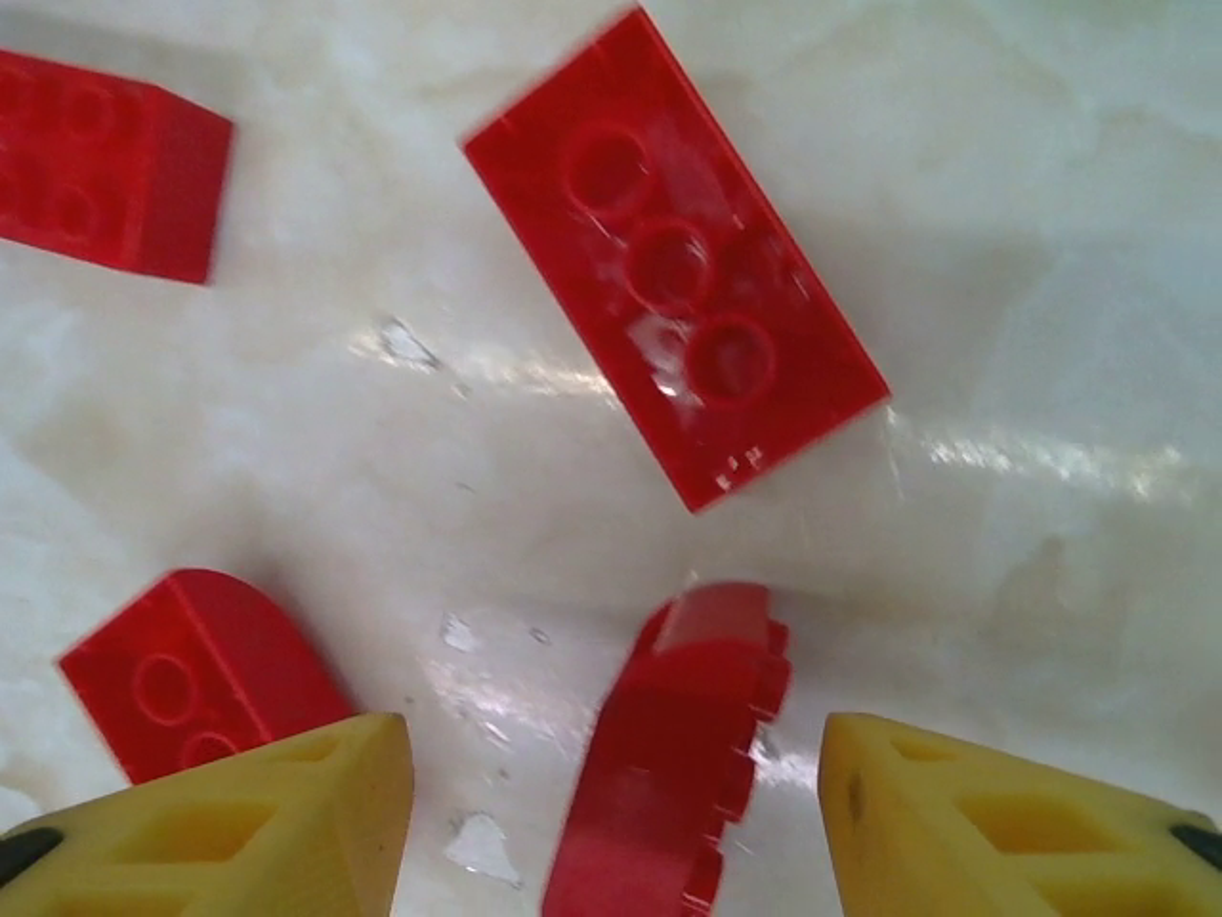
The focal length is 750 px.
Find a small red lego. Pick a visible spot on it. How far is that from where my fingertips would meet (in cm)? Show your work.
Where the fingertips would meet: at (616, 750), depth ≈ 9.3 cm
Small red lego: at (111, 163), depth ≈ 12.6 cm
Ahead = object depth - fingertip depth = 12.6 - 9.3 = 3.3 cm
Right of the fingertips ≈ -8.5 cm
Down from the fingertips ≈ -8.7 cm
Distance = √(ahead² + right² + down²) = √(3.3² + (-8.5)² + (-8.7)²) = 12.6 cm
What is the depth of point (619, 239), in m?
0.106
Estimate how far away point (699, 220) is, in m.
0.103
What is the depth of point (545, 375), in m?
0.132
